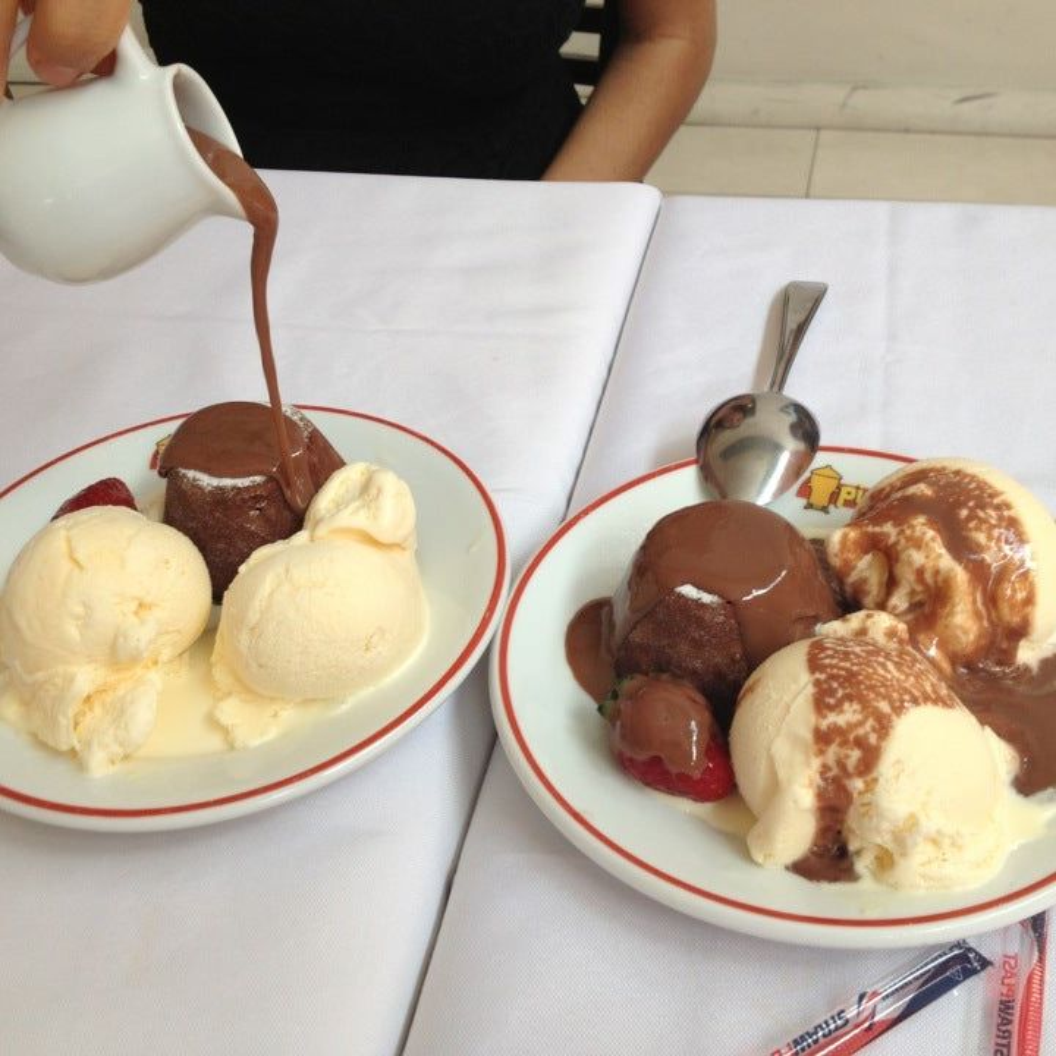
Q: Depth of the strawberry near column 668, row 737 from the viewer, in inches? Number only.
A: 17.0
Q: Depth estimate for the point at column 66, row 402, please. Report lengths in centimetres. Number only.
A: 61.7
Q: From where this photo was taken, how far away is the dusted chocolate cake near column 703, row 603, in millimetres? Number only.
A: 458
